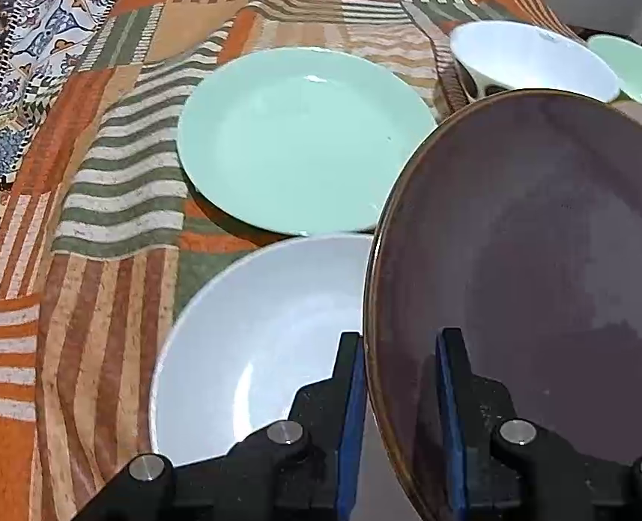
What is the distance between the camera and the purple plate at (563,282)?
=> ~0.151 m
how far away is the spot at pixel (299,76) from the camera in this shot
=> ~0.343 m
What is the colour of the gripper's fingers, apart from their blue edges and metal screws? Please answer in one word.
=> Black
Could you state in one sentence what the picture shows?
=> The picture shows a gripper with two fingers at a dark purple plate, with other pieces of tableware on a striped, multicoloured cloth.
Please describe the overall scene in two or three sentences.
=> Several round plates and bowls in differing colours rest on a patterned cloth with stripes of orange, brown, green and cream. A large, dark purple plate with a brown rim stands out on the right, near a mint green plate and a white dish. The two black fingers of a gripper extend into view from the bottom of the picture.
how far away is the white plate at (256,334) from the mint plate at (305,140)
=> ~0.149 m
What is the range offset of the mint plate at (305,140) behind the white plate at (256,334)?
=> ~0.086 m
